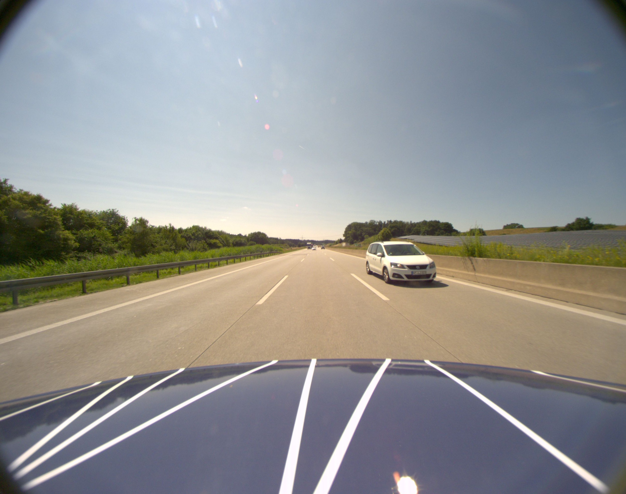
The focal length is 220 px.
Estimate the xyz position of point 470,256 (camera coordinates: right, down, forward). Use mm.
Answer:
(6529, 309, 9213)

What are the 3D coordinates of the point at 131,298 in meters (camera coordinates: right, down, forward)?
(-6.52, 1.75, 7.85)

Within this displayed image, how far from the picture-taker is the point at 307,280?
10.8 meters

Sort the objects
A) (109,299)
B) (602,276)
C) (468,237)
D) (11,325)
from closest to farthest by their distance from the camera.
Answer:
(602,276)
(11,325)
(109,299)
(468,237)

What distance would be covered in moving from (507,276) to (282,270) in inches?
479

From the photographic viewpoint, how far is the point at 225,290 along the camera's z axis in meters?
8.82

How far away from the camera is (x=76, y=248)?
29.2m

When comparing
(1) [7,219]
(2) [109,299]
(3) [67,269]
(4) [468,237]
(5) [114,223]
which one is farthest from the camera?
(5) [114,223]

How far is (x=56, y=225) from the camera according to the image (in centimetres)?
2526

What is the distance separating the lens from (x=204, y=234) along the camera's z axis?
255 ft

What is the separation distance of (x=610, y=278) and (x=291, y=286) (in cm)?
871

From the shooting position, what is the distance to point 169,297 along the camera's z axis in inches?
307

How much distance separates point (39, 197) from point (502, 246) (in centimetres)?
4314

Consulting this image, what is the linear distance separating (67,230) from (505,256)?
47.5 m

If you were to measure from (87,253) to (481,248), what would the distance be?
41.7 metres

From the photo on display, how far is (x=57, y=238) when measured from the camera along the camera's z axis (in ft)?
83.0

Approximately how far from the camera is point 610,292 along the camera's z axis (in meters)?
4.65

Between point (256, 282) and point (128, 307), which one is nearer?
point (128, 307)

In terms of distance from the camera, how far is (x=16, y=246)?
22631 millimetres

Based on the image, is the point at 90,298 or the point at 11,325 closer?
the point at 11,325

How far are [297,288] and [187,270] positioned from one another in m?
13.0

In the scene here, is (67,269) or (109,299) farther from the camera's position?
(67,269)

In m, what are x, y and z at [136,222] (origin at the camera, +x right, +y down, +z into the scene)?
(-30.03, -4.61, 37.14)
